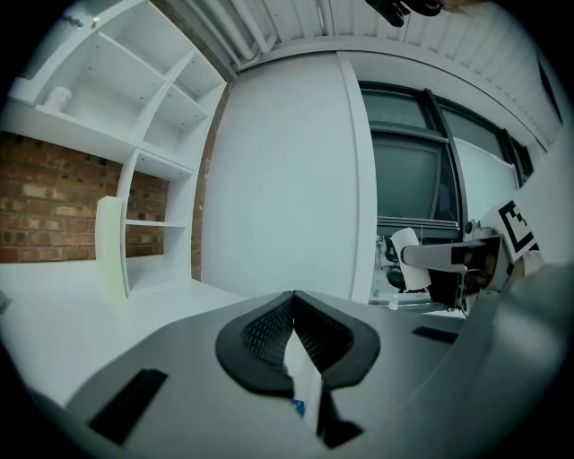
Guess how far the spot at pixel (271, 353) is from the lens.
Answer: 0.073m from the camera.
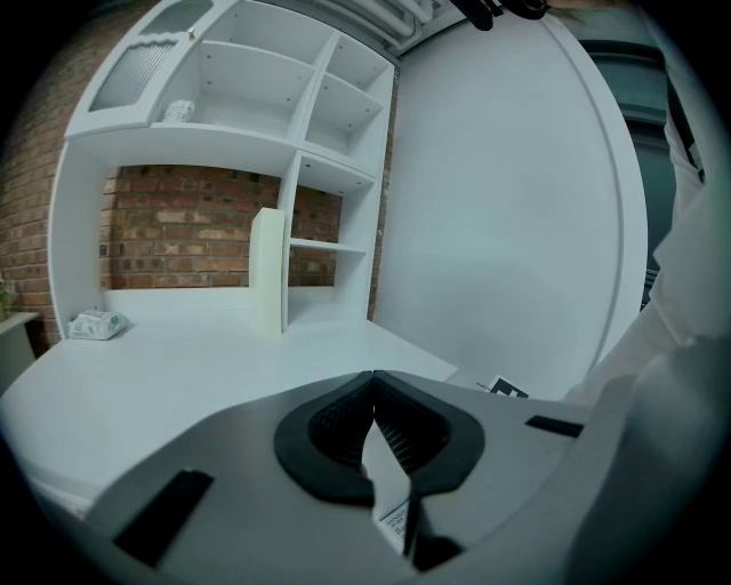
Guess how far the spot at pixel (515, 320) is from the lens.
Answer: 0.488m from the camera.
